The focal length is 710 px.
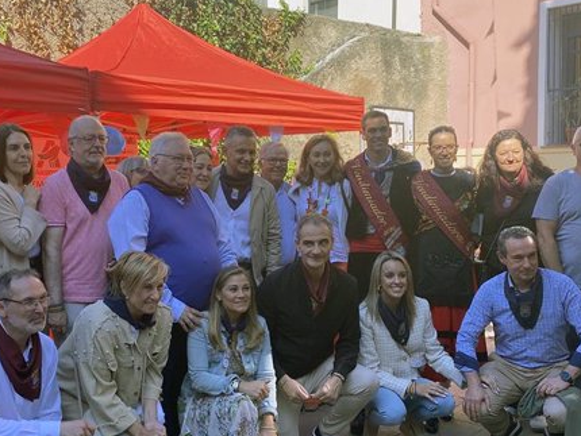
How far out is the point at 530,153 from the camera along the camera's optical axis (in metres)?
4.37

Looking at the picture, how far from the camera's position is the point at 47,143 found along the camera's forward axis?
264 inches

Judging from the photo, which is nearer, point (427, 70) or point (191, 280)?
point (191, 280)

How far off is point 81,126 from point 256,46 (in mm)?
7369

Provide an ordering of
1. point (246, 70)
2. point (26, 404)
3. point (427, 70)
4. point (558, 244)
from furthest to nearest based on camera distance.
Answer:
point (427, 70) > point (246, 70) > point (558, 244) > point (26, 404)

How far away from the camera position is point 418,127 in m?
12.2

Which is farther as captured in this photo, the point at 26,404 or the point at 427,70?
the point at 427,70

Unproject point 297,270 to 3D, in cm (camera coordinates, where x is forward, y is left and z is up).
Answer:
(365, -4, -27)

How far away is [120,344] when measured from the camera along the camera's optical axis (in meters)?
2.98

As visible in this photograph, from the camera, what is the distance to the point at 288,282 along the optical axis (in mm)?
3642

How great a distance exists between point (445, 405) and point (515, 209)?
1.22 meters

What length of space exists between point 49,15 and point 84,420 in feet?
20.4

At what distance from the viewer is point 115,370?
2.97 m

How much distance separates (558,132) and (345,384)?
29.8 feet

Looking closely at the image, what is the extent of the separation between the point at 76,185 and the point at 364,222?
184 centimetres

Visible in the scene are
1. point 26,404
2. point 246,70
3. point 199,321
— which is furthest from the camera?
point 246,70

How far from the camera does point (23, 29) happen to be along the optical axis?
7640mm

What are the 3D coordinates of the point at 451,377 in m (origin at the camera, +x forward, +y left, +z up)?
(3.79, -0.84, -0.84)

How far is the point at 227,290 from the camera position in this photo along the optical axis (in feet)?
10.9

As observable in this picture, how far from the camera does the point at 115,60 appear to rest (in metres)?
5.40

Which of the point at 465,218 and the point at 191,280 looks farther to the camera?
the point at 465,218

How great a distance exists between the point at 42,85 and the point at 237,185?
1185mm

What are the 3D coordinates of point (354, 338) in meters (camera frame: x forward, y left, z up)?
(3.76, -0.33, -0.63)
